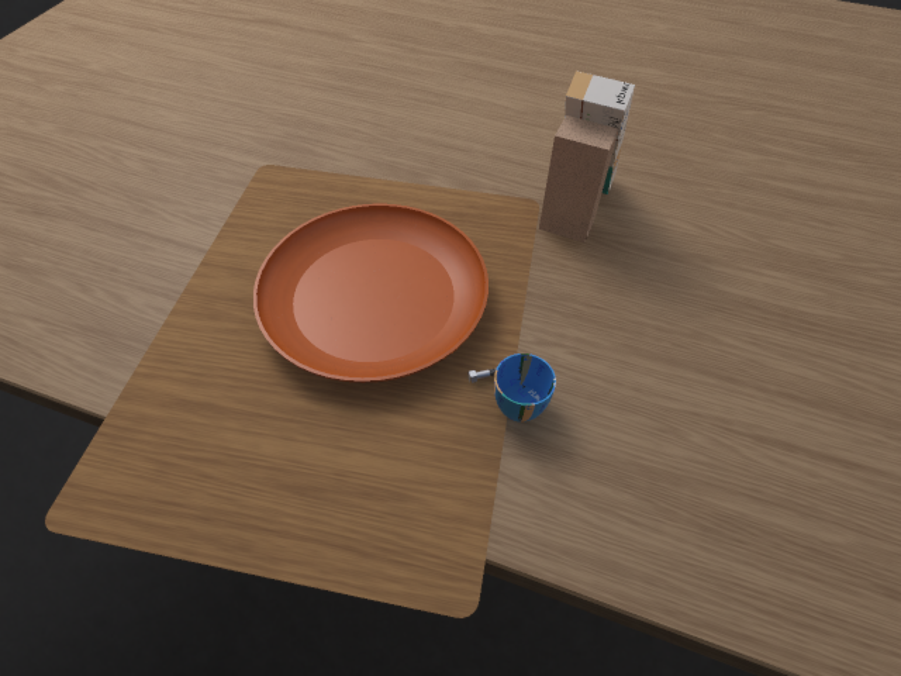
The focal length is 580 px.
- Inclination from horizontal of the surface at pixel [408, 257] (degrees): 0
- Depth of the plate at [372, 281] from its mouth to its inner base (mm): 19
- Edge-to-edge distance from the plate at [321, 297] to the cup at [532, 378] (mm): 41
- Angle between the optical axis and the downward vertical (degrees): 36
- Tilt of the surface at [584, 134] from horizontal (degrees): 0
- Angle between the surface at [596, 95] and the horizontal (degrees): 24
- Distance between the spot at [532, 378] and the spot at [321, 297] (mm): 202
